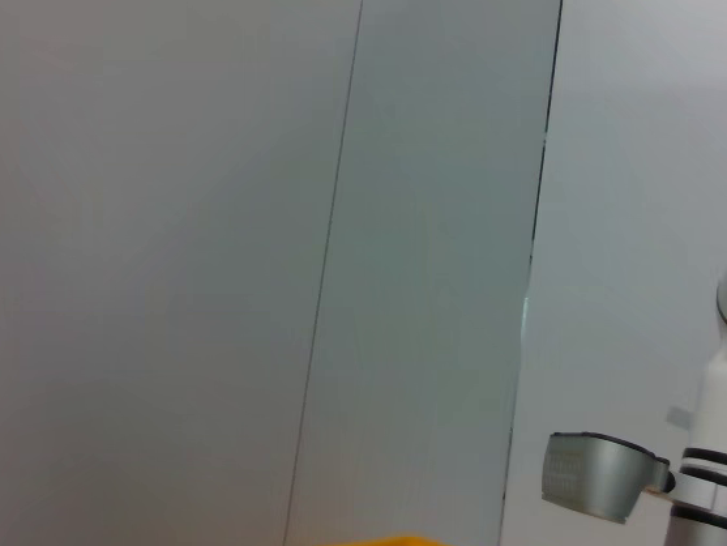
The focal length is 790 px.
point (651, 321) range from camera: 95.5 centimetres.
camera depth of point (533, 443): 101.0 centimetres.
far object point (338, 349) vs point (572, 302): Point (572, 302).
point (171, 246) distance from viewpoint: 57.2 centimetres.
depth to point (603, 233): 100.5 centimetres.
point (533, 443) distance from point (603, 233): 27.8 centimetres.
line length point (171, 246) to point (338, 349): 21.8 centimetres.
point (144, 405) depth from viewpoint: 56.3 centimetres.
